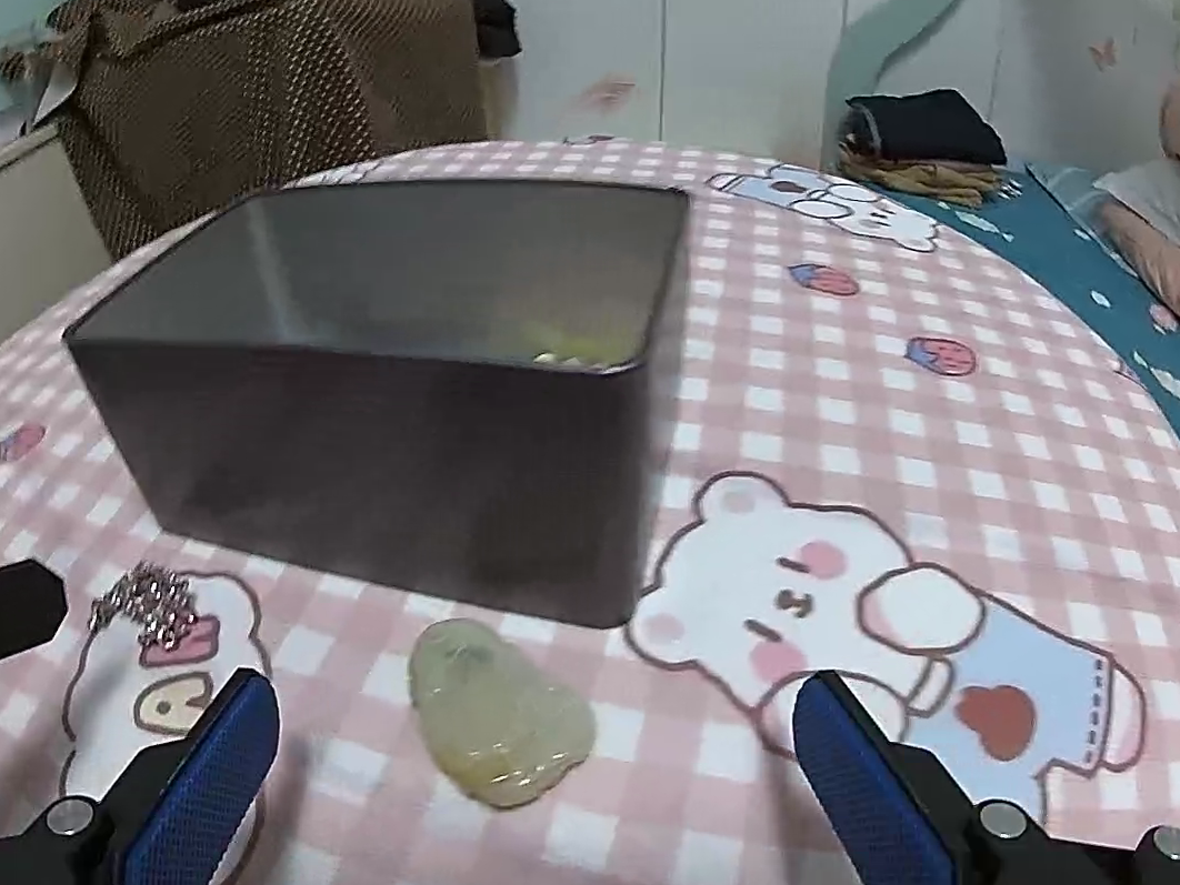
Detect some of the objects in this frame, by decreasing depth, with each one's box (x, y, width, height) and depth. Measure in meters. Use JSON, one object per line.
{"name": "folded black clothing", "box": [842, 89, 165, 76], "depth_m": 1.020}
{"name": "silver metal chain", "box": [91, 562, 108, 89], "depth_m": 0.163}
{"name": "pale green jade stone", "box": [409, 620, 187, 189], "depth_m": 0.130}
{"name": "dark gray box", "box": [66, 180, 623, 447], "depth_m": 0.112}

